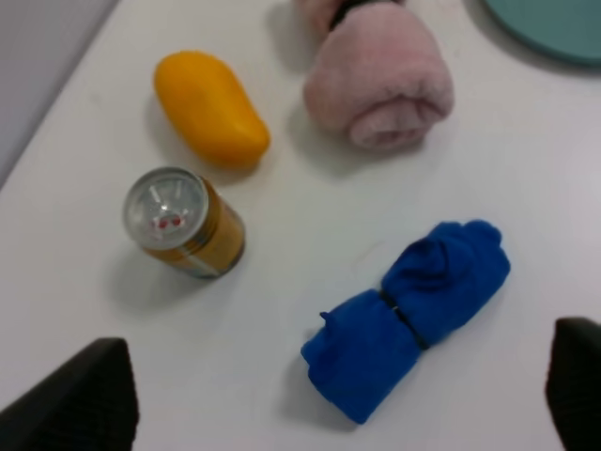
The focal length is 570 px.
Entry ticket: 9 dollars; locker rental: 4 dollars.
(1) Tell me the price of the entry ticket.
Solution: 9 dollars
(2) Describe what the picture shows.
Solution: A white surface holds a yellow-orange mango-like fruit, a small can, a rolled pink towel, a bundled blue cloth and part of a teal object, with dark gripper fingers at the lower edges.
(3) From where this photo was taken, how far away is the mango near (211, 107) (centimetres)? Format: JSON
Solution: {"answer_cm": 48.2}
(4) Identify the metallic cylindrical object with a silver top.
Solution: It is a small drink can.
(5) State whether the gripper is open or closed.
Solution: It is open.
(6) Which is the more distant of pixel (104, 97) and the towel near (380, 85)? Format: JSON
Solution: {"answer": "pixel (104, 97)"}
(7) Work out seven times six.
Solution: Forty-two
